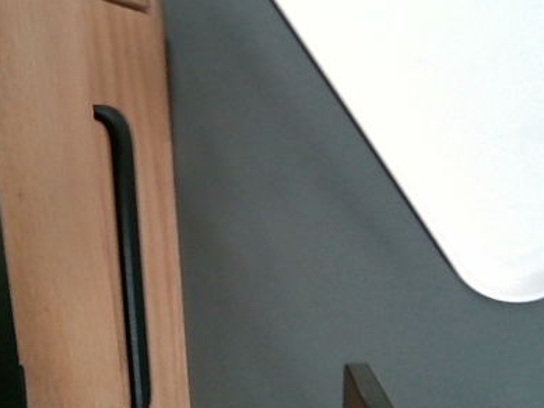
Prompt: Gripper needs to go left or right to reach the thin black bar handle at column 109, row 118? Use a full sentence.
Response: With the gripper as reference, the thin black bar handle at column 109, row 118 sits to the left.

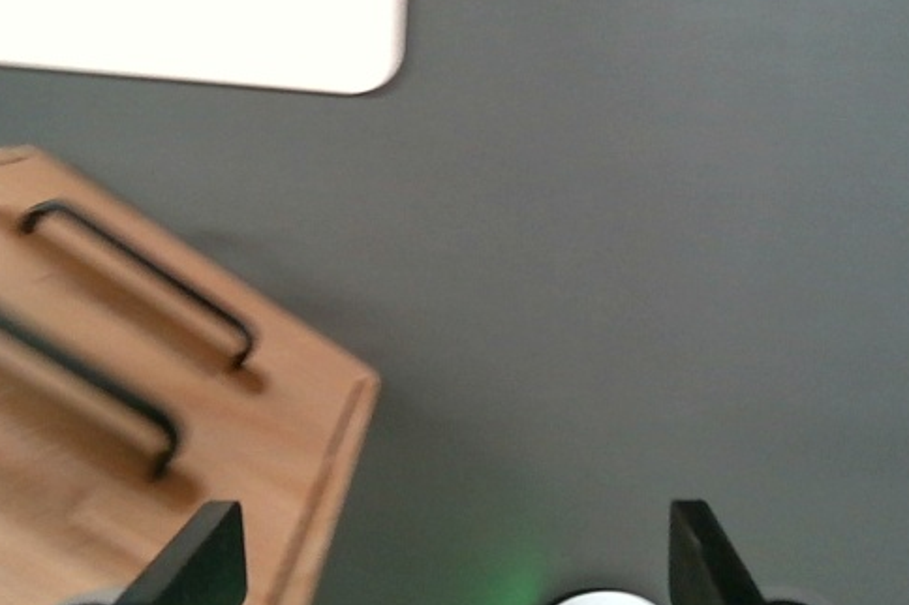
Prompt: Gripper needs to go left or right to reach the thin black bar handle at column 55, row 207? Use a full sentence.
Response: With the gripper as reference, the thin black bar handle at column 55, row 207 sits to the left.

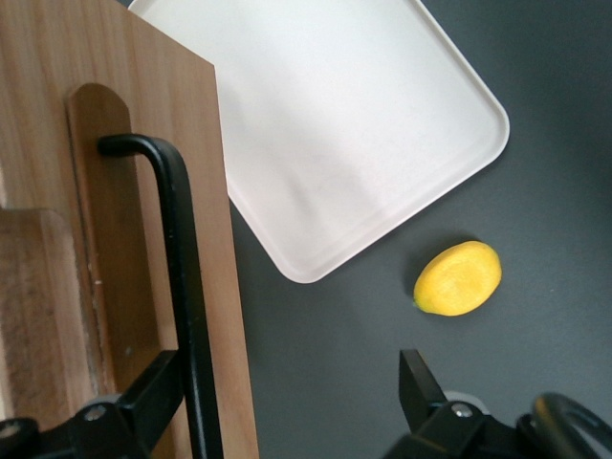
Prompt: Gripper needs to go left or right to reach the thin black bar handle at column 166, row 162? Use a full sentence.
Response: With the gripper as reference, the thin black bar handle at column 166, row 162 sits to the left.

